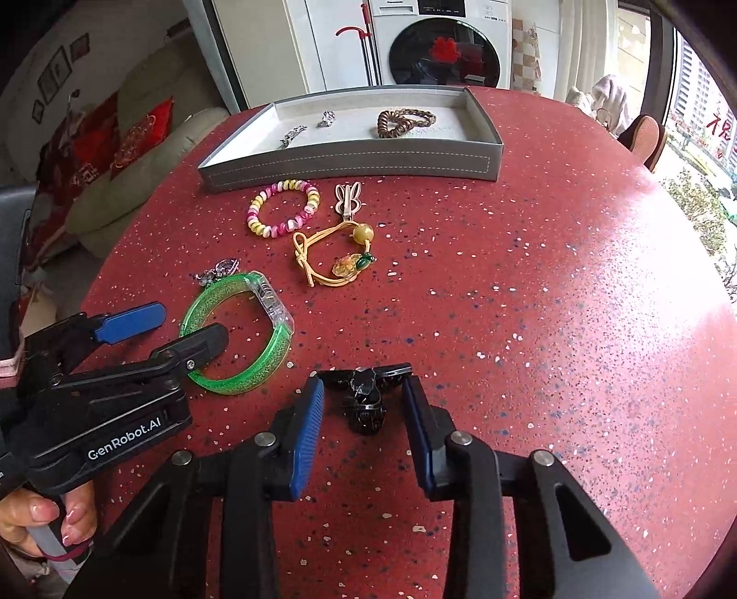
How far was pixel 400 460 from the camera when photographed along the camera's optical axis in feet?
0.368

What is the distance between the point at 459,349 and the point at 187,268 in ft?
0.696

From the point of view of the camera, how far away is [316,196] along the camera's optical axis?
0.206 metres

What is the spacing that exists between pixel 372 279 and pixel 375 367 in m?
0.054

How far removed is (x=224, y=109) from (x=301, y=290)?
1225mm

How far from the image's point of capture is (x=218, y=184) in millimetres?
246

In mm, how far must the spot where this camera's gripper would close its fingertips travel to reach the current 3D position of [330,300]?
58

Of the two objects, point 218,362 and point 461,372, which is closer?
point 461,372

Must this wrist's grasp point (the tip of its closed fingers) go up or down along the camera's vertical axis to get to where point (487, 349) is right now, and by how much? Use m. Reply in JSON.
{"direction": "up", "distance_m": 0.019}

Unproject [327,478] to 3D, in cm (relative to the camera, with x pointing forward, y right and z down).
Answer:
(11.2, -1.5, 7.3)

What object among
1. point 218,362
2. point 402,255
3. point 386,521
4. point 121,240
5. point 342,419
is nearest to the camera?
point 386,521

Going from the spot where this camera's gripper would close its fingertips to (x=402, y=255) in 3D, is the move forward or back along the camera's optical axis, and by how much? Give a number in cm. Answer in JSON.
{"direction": "forward", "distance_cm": 4.2}

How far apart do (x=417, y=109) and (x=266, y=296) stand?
1.001 ft

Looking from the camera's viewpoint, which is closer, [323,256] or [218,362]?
[218,362]

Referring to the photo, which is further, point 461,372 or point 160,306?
point 160,306

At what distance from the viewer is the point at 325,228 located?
0.195m

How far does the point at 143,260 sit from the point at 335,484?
0.928 feet

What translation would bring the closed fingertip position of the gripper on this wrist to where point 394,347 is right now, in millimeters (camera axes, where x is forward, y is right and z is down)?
(12, 16, -20)

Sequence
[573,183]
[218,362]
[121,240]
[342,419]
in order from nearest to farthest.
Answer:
[342,419] → [218,362] → [573,183] → [121,240]

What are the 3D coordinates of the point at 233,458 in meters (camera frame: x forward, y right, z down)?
(0.065, -0.035, 0.040)

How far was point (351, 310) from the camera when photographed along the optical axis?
0.513ft

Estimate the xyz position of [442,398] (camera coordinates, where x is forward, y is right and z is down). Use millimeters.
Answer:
(124, 38, 39)

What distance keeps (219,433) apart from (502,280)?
182 mm

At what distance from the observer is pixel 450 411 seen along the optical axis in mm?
120

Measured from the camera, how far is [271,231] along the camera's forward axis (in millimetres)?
193

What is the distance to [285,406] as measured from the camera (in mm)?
133

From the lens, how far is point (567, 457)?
0.096 meters
